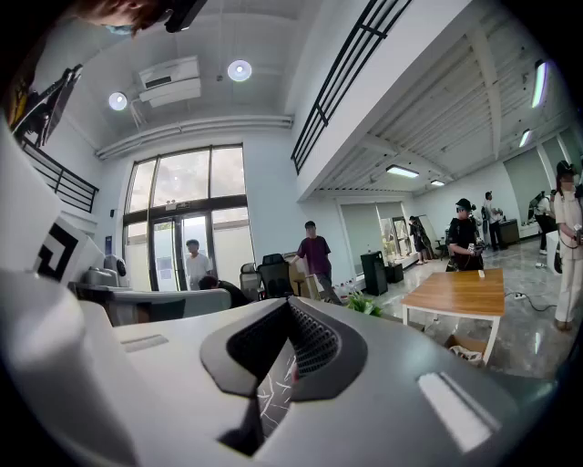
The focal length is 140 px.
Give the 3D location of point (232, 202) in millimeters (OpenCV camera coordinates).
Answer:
(-1405, -721, 3128)

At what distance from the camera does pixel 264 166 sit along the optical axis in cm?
325.4

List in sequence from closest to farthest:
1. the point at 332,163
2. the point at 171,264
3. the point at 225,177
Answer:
the point at 332,163, the point at 171,264, the point at 225,177

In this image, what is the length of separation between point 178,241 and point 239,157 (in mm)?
2647

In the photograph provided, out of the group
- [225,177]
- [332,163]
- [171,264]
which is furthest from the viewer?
[225,177]

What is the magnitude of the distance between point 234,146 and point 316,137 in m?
2.470

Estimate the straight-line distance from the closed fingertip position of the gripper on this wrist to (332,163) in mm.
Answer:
2174

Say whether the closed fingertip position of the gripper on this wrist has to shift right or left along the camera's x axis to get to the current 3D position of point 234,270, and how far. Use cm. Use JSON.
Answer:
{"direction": "left", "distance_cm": 126.9}

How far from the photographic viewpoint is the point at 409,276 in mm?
3247

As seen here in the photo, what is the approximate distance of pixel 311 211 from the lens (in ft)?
10.992

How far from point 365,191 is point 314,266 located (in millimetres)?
3046

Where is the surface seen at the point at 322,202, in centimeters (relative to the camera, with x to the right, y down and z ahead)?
(82.2, -78.0, 348.7)

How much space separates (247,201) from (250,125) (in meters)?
2.239

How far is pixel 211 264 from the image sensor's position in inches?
110.01

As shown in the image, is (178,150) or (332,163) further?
(178,150)

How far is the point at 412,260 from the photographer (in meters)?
4.055

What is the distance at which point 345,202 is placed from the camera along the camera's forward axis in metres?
3.727

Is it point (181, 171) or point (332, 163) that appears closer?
point (332, 163)

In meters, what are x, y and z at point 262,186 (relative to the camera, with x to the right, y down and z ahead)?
(-0.677, -1.083, 3.156)

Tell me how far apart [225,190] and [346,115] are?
2.964 m

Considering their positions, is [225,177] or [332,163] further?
[225,177]

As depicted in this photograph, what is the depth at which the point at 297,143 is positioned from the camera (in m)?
2.985

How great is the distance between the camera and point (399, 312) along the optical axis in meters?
1.923

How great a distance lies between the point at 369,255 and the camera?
3085mm

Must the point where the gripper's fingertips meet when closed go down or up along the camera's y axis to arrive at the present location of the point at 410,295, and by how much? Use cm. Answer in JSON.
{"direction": "down", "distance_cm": 67.3}

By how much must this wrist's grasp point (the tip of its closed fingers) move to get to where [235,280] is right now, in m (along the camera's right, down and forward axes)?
(-1.242, 1.031, 2.767)

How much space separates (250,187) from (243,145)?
131.7 cm
